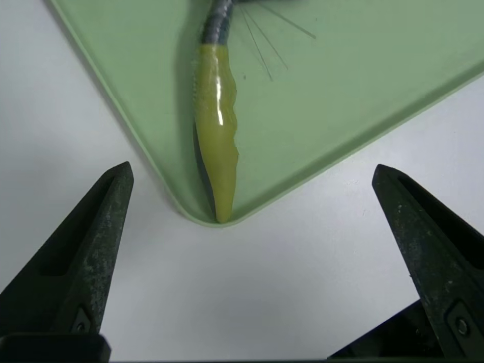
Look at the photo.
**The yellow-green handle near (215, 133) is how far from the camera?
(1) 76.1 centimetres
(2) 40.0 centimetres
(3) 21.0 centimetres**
3

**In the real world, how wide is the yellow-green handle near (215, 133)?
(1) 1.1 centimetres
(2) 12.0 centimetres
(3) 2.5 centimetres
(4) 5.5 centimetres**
3

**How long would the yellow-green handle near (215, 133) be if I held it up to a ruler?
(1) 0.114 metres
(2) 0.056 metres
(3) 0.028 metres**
1

